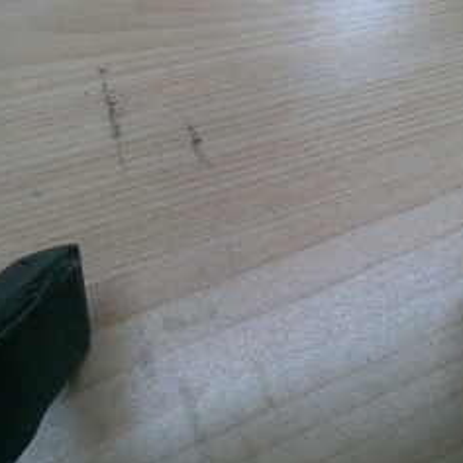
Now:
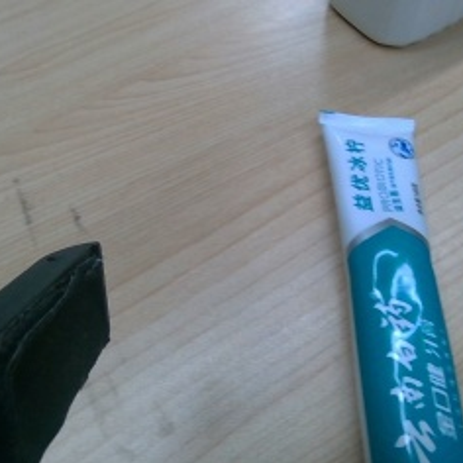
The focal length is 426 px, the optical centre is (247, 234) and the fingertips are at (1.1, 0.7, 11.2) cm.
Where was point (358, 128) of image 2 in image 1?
out of view
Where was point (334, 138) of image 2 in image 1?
out of view
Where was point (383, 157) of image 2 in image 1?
out of view
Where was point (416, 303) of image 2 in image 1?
out of view
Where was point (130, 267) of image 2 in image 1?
[282, 233]
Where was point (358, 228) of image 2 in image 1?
out of view
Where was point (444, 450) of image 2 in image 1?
out of view
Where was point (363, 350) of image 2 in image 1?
out of view
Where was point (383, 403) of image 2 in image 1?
out of view
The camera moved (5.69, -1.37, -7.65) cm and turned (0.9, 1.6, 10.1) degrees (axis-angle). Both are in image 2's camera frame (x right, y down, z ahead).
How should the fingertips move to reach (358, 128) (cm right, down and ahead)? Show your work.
In image 1: out of view, so can't triangulate
Depth by eye ≈ 19.4 cm
Right of the camera = (x − centre x) × depth ÷ focal length = (358 − 247) × 19.4 ÷ 426 = 5.1 cm
Down from the camera = (y − centre y) × depth ÷ focal length = (128 − 234) × 19.4 ÷ 426 = -4.8 cm
From the fingertips = (right, down, depth) − fingertips = (5.1, -4.8, 19.4) − (1.1, 0.7, 11.2) = (4.0, -5.5, 8.2) cm
Between the fingers? no
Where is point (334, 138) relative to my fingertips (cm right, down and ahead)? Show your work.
In image 1: out of view, so can't triangulate
Depth by eye ≈ 19.0 cm
Right of the camera = (x − centre x) × depth ÷ focal length = (334 − 247) × 19.0 ÷ 426 = 3.9 cm
Down from the camera = (y − centre y) × depth ÷ focal length = (138 − 234) × 19.0 ÷ 426 = -4.3 cm
From the fingertips = (right, down, depth) − fingertips = (3.9, -4.3, 19.0) − (1.1, 0.7, 11.2) = (2.8, -5.0, 7.8) cm
Between the fingers? no
